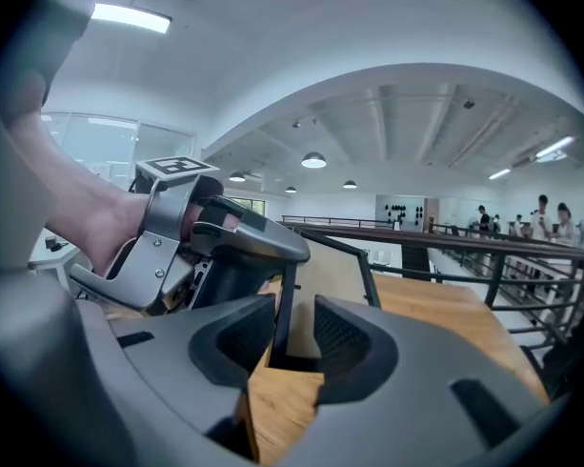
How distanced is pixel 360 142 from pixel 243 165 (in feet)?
12.938

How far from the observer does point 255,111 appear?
122.8 centimetres

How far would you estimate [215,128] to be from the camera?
5.807 ft

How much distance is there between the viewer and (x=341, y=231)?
0.905 m

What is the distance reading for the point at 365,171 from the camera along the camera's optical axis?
193.18 inches

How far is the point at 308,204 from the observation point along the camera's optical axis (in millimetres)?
6594

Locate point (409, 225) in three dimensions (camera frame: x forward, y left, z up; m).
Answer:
(4.874, -4.756, 0.281)

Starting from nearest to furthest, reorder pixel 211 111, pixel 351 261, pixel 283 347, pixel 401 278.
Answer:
1. pixel 283 347
2. pixel 351 261
3. pixel 401 278
4. pixel 211 111

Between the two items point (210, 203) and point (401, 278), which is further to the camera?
point (401, 278)

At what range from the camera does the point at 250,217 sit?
114mm

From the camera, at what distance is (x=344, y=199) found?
19.022 ft

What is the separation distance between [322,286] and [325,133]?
13.855 ft

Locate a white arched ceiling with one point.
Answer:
(369,91)

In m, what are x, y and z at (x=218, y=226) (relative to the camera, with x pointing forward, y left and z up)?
(0.100, 0.054, 0.005)

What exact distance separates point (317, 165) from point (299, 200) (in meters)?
3.978

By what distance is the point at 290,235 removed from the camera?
0.128 m

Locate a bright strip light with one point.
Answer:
(131, 17)

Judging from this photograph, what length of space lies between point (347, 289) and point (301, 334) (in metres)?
0.058

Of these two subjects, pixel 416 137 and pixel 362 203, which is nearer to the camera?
pixel 416 137
